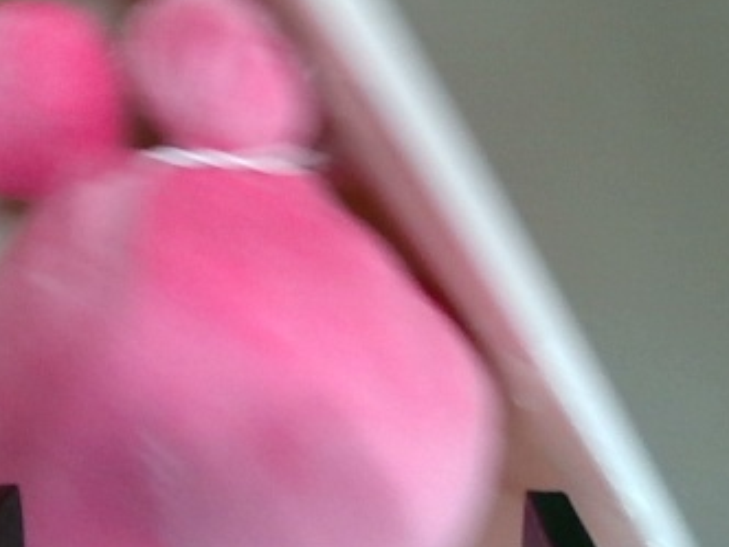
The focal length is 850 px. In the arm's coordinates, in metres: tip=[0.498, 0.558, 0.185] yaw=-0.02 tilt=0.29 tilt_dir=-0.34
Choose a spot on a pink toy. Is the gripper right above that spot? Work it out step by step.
Pink toy: at (242, 429)
Spot straight below the gripper: (251, 435)
Offset right in the picture ≈ -0.002 m
Offset up in the picture ≈ 0.002 m
Picture right, in the arm's axes = (cos(yaw), sin(yaw)) = (cos(-0.02), sin(-0.02)) = (1.000, -0.020)
Picture up, in the arm's axes = (-sin(yaw), cos(yaw)) = (0.020, 1.000)
Move = offset right × picture right + offset up × picture up = -0.002 × (1.000, -0.020) + 0.002 × (0.020, 1.000) = (-0.002, 0.002) m
New position = tip + move = (0.498, 0.558) + (-0.002, 0.002) = (0.496, 0.560) m
Distance to move = √((-0.002)² + 0.002²) = 0.003 m
Lined up (within 0.02 m)? 0.003 < 0.02, so yes
